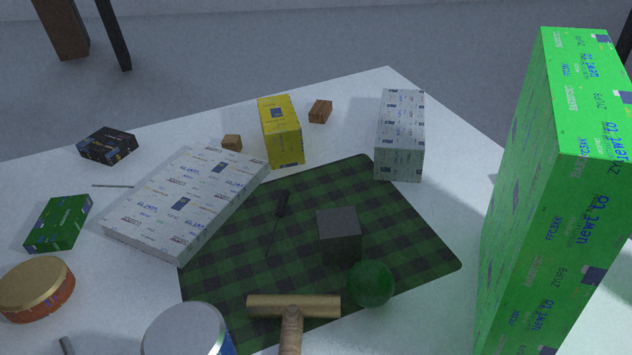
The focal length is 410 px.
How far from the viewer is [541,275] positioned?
30.1 cm

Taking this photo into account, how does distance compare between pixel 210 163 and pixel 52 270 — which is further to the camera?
pixel 210 163

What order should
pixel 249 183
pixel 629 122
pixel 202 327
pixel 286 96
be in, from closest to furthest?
pixel 629 122
pixel 202 327
pixel 249 183
pixel 286 96

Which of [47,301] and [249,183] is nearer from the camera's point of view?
[47,301]

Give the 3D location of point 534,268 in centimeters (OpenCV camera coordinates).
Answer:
(16.1, 6.7, 30.0)

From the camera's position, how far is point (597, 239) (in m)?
0.27

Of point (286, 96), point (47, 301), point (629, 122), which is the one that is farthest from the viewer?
point (286, 96)

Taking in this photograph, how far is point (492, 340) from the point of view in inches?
14.57

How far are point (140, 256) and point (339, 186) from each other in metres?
0.32

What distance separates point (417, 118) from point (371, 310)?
341mm

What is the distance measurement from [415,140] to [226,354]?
420 millimetres

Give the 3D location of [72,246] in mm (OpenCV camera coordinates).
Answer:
(-358, 101, 598)

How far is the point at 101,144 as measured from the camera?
75.8cm

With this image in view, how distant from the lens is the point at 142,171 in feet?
2.41

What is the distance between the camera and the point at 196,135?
815mm

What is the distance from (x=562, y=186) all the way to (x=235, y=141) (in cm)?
57.6

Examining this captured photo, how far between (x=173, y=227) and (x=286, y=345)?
0.823 ft

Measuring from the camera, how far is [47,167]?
76.1 centimetres

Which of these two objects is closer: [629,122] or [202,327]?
[629,122]

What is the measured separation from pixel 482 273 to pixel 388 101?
36.5 cm

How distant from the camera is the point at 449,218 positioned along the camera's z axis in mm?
596

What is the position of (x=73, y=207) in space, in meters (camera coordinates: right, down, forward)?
(-0.379, 0.047, 0.635)

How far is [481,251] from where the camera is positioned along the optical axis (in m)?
0.53
